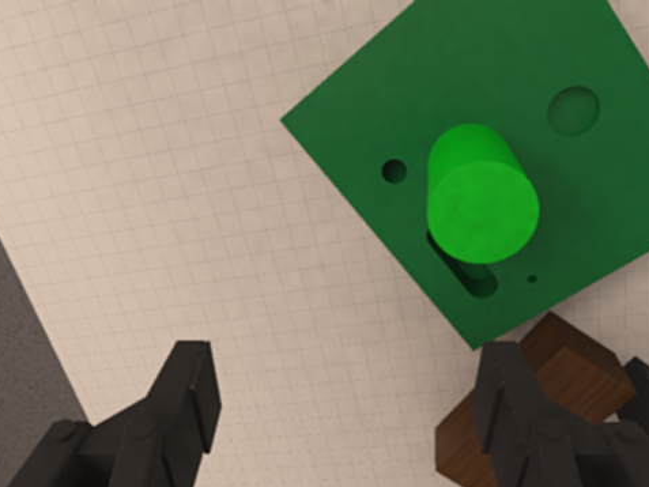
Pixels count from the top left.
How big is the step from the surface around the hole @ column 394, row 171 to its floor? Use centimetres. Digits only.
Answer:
1.4
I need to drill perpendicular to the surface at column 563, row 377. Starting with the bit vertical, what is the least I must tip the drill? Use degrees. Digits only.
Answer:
0
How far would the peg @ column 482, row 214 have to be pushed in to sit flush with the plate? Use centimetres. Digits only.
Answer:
5.9
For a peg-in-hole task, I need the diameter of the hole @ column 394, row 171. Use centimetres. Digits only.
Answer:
1.1
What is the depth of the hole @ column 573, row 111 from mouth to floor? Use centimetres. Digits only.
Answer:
0.5
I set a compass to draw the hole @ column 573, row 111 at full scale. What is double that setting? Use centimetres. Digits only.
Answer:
1.9
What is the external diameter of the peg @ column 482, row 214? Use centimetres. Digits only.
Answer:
3.3
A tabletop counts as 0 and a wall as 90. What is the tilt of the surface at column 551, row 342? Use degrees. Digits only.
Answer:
90
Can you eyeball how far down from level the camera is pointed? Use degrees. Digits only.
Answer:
65
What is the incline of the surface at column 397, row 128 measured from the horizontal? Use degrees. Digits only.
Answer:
0
